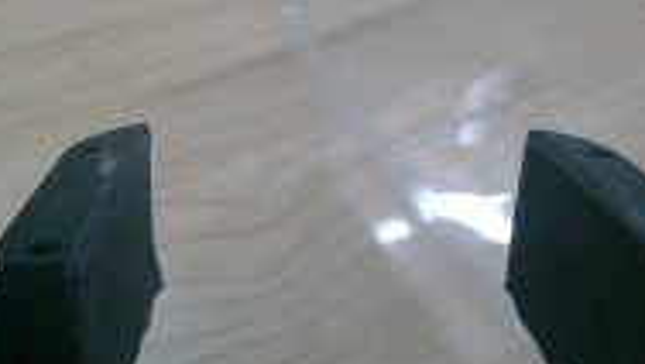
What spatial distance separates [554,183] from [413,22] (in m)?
0.183

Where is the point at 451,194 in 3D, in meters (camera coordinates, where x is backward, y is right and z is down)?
(-0.232, 0.039, 0.004)

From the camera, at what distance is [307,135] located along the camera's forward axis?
23.9cm

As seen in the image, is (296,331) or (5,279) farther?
(296,331)

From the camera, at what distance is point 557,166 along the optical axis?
0.318 feet

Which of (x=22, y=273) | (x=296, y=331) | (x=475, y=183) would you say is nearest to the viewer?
(x=22, y=273)

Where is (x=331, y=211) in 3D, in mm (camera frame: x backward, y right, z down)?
(-224, 2, 9)

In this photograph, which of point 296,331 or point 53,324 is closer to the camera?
point 53,324

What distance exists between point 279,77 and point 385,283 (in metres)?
0.081

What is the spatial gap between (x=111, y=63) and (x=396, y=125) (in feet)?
0.319

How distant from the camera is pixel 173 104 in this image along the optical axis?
239 millimetres

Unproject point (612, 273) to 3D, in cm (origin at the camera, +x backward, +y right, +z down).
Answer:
(-8.6, 3.2, 1.0)

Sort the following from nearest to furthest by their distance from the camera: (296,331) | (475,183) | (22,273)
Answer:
(22,273)
(296,331)
(475,183)

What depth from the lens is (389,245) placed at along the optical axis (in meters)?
0.220

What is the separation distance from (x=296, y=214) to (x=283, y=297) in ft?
0.089

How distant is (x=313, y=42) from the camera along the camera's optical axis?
26.1 centimetres

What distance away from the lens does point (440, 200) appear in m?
0.231

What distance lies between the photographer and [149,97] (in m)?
0.240

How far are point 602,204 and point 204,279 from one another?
139mm

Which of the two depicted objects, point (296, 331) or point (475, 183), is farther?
point (475, 183)

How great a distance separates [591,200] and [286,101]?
16.4 cm

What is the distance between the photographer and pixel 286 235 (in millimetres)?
218

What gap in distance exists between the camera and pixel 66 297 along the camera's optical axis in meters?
0.072
